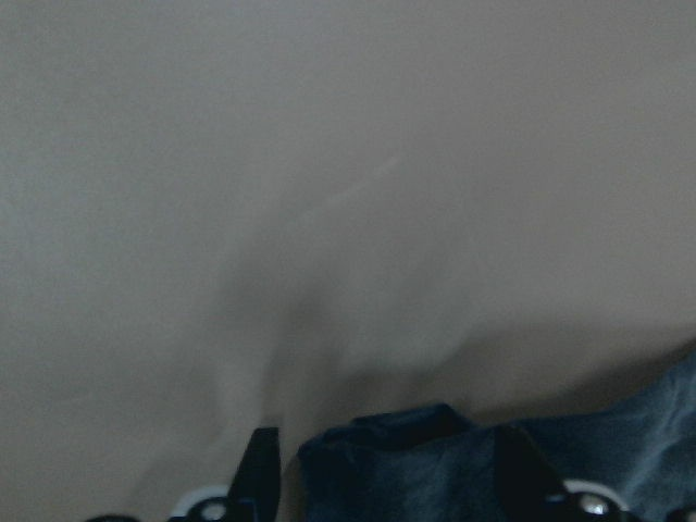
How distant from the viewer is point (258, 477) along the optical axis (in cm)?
12.2

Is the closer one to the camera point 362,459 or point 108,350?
point 108,350

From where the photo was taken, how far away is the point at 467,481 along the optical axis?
0.635 ft

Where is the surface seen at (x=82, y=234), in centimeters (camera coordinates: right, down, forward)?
(-8.4, -0.9, 16.0)

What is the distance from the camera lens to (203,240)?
0.172m

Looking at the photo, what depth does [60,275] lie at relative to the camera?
0.516 ft

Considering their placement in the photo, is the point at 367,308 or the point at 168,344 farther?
the point at 367,308

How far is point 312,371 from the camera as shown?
0.186 metres

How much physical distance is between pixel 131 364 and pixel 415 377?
0.105m

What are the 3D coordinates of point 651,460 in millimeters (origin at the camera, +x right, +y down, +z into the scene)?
(123, 80, 205)

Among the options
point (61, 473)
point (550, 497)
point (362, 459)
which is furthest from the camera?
point (362, 459)

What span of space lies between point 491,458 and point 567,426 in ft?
0.115

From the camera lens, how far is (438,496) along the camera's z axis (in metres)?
0.191

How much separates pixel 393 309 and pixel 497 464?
70mm

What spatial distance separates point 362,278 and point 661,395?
0.440 feet

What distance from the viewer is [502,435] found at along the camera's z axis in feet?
0.488

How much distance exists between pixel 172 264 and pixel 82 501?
0.253ft

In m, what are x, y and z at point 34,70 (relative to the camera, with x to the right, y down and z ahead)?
(-0.099, -0.061, 0.158)

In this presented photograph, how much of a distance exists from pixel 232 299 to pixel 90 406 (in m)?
0.054

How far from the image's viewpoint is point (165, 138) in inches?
6.71

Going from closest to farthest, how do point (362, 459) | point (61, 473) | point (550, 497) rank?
point (550, 497) < point (61, 473) < point (362, 459)

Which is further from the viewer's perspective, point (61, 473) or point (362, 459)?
point (362, 459)

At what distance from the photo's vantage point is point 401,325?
20.0 centimetres
